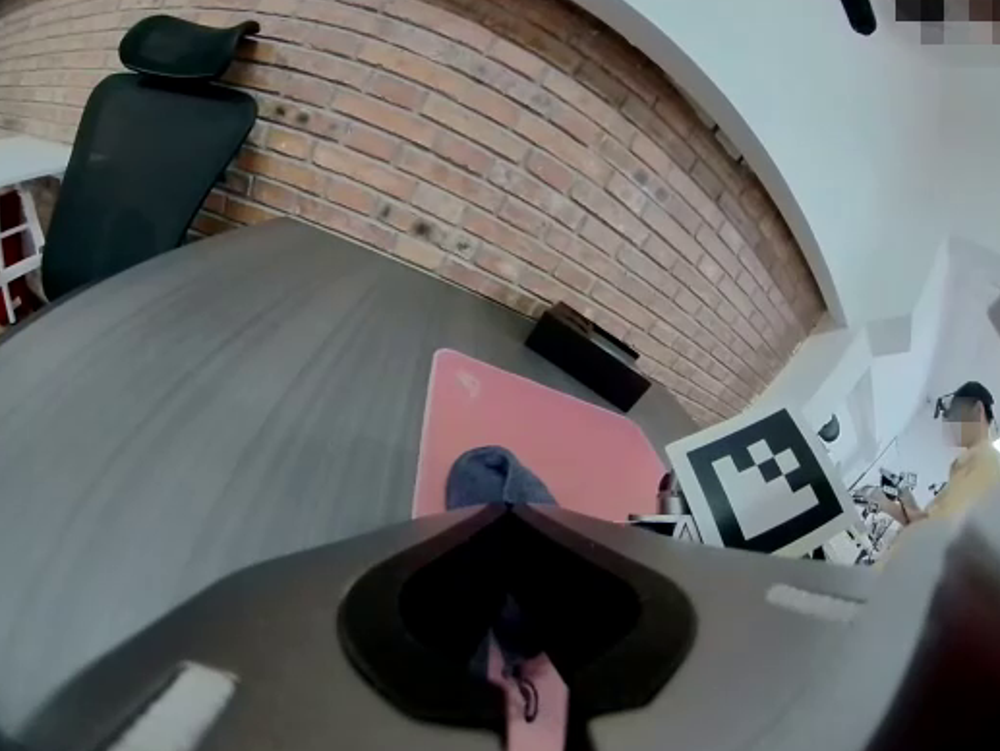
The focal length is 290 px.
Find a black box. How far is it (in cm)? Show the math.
Pixel: (583, 353)
Endpoints: (540, 320), (645, 392)
Apparent size = √((645 − 540)² + (392 − 320)²) = 127 px
Real size ≈ 25.0 cm
Distance from the camera = focal length × real size / apparent size = 290 × 25.0 / 127 = 57.1 cm
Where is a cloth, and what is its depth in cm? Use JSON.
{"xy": [488, 477], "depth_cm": 19.7}
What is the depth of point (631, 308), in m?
0.772
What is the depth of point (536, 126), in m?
0.509
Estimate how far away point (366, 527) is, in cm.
16.8
